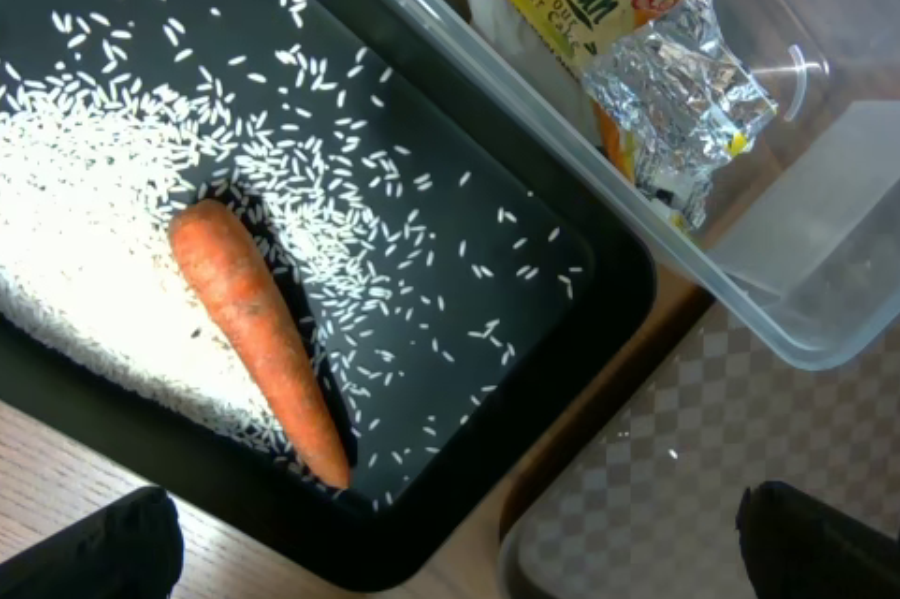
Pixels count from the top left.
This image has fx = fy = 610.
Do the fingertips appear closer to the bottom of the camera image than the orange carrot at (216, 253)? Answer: Yes.
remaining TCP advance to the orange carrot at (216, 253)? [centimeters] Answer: 13.3 centimeters from the fingertips.
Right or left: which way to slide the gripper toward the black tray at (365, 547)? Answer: That's left.
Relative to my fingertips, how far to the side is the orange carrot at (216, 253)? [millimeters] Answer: Roughly 85 millimeters left.
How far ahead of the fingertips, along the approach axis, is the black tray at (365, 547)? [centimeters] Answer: About 13.3 centimeters.
